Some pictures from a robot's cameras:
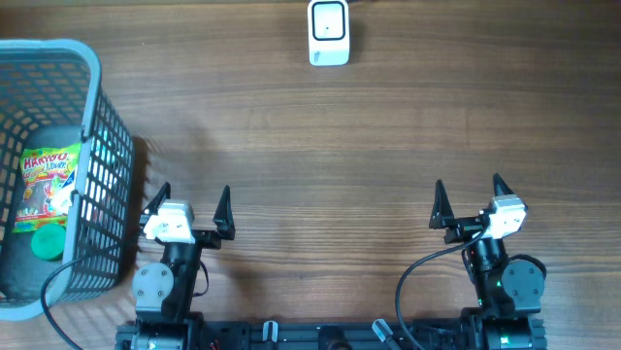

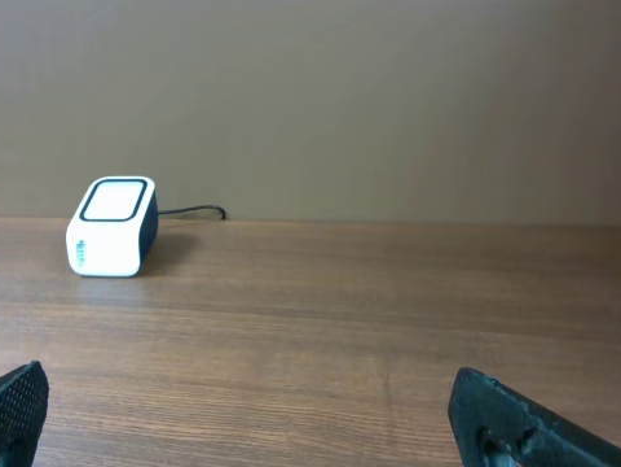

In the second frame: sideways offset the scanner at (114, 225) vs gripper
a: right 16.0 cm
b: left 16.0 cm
b
